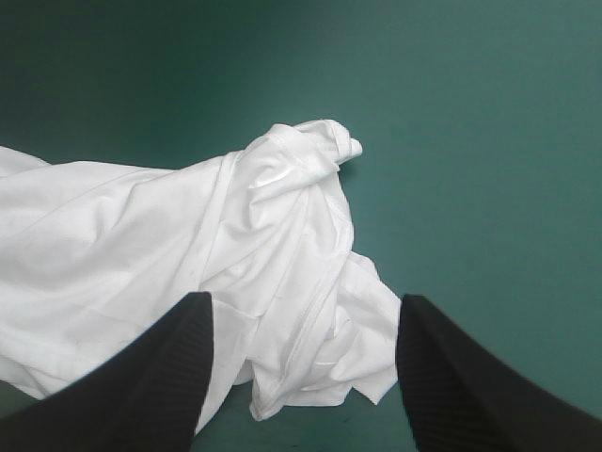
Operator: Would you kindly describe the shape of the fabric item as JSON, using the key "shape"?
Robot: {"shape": "irregular and crumpled"}
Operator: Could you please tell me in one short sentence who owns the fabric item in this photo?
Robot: I'm sorry, but the photo doesn't show who owns it.
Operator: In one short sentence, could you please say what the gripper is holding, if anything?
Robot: The gripper doesn't appear to be holding anything between its fingers.
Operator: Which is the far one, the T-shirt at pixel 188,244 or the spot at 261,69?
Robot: The spot at 261,69, by depth.
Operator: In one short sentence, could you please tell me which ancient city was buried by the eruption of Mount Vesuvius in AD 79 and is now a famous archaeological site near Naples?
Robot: That city was Pompeii.
